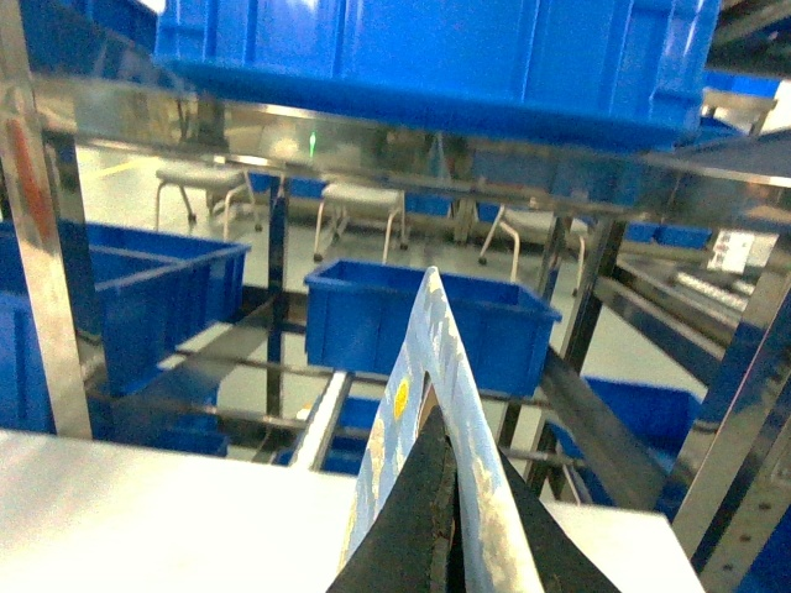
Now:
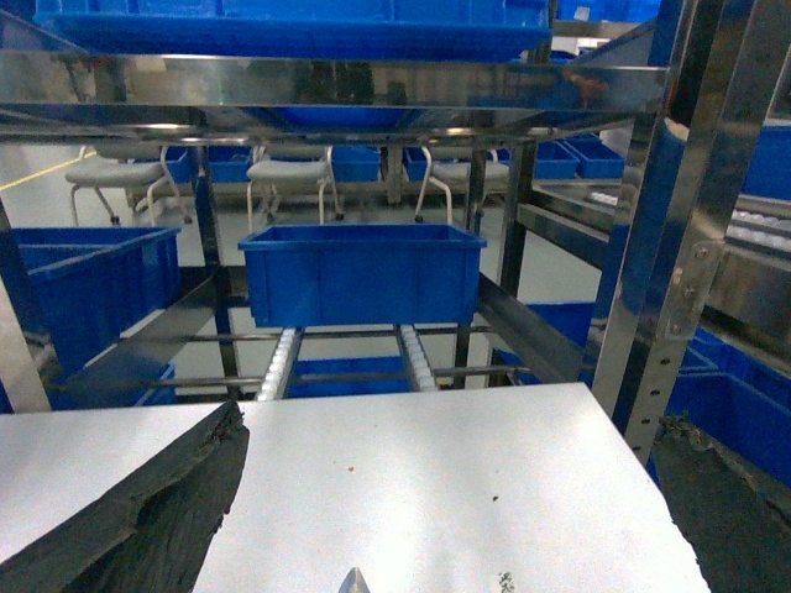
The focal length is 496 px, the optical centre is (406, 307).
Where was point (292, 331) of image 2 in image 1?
[343, 375]
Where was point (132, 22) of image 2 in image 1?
[245, 71]
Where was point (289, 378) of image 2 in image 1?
[332, 435]
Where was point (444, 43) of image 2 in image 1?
[572, 129]
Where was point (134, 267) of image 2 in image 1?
[200, 284]
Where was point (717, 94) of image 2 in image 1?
out of view
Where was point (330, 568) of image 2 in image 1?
out of view
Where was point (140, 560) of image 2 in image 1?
on the gripper
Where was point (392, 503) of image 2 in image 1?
out of view
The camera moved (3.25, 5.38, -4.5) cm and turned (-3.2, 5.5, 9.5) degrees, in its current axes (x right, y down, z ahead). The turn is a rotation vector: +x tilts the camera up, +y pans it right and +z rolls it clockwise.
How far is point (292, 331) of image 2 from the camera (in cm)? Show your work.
In image 1: (343, 375)
Lens distortion: small
Without the rotation = (343, 375) rotated by (3.2, -5.5, -9.5) degrees = (305, 361)
Disparity in y = 361 − 331 = 30 px
Pixels from centre = 361 − 307 = 54 px
Depth = (focal length × move down − pixels from centre × move ahead) / disparity = (496 × 5.38 − 54 × (-4.5)) / 30 = (2668.48 − (-243)) / 30 = 2911.48 / 30 = 97.0 cm
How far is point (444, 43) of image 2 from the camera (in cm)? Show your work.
In image 1: (572, 129)
Lens distortion: small
Without the rotation = (572, 129) rotated by (3.2, -5.5, -9.5) degrees = (490, 81)
Disparity in x = 490 − 444 = 46 px
Pixels from centre = 490 − 406 = 84 px
Depth = (focal length × move right − pixels from centre × move ahead) / disparity = (496 × 3.25 − 84 × (-4.5)) / 46 = (1612 − (-378)) / 46 = 1990 / 46 = 43.3 cm
